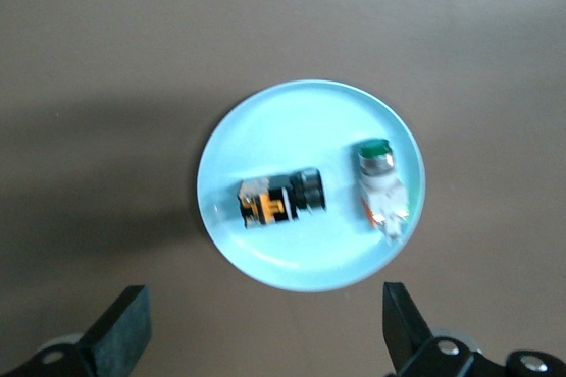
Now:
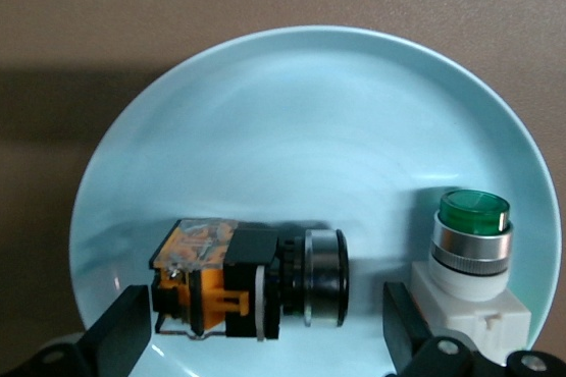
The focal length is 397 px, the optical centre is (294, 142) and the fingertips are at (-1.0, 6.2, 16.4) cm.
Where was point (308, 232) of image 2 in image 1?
[302, 172]
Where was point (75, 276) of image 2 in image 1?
[202, 212]
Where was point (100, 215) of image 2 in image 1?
[207, 184]
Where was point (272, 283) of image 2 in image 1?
[290, 195]
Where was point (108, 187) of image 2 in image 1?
[209, 171]
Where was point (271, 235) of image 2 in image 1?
[286, 177]
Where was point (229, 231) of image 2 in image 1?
[267, 180]
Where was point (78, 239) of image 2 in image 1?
[200, 196]
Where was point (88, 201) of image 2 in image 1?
[202, 178]
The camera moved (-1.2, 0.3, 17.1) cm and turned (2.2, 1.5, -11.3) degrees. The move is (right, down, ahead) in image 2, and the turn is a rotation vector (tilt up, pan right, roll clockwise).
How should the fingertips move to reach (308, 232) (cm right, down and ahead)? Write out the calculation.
Match in image 1: (302, 172)
Lens distortion: small
Corrected for the turn = (302, 172) rotated by (-2.2, -1.5, 11.3) degrees = (284, 187)
Disparity in y = 187 - 232 = -45 px
Pixels from centre = 187 - 142 = 45 px
Depth = (focal length × move down - pixels from centre × move ahead) / disparity = (397 × 0.3 - 45 × 17.1) / (-45) = (119.1 - 769.5) / (-45) = -650.4 / (-45) = 14.5 cm
Right of the camera = (x - centre x) × depth / focal length = (308 - 294) × 14.5 / 397 = 0.5 cm
Down from the camera = (y - centre y) × depth / focal length = (232 - 142) × 14.5 / 397 = 3.3 cm
Offset = (right, down, depth) - fingertips = (0.5, 3.3, 14.5) - (-1.0, 6.2, 16.4) = (1.5, -2.9, -1.9) cm
Between the fingers? no
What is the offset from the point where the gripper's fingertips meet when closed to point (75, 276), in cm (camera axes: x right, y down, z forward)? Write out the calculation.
Match in image 1: (202, 212)
Lens distortion: small
Corrected for the turn = (202, 212) rotated by (-2.2, -1.5, 11.3) degrees = (177, 208)
Disparity in x = 177 - 75 = 102 px
Pixels from centre = 177 - 294 = -117 px
Depth = (focal length × move right - pixels from centre × move ahead) / disparity = (397 × (-1.2) - (-117) × 17.1) / 102 = (-476.4 - (-2000.7)) / 102 = 1524.3 / 102 = 14.9 cm
Right of the camera = (x - centre x) × depth / focal length = (75 - 294) × 14.9 / 397 = -8.2 cm
Down from the camera = (y - centre y) × depth / focal length = (276 - 142) × 14.9 / 397 = 5.0 cm
Offset = (right, down, depth) - fingertips = (-8.2, 5.0, 14.9) - (-1.0, 6.2, 16.4) = (-7.2, -1.2, -1.5) cm
Between the fingers? no
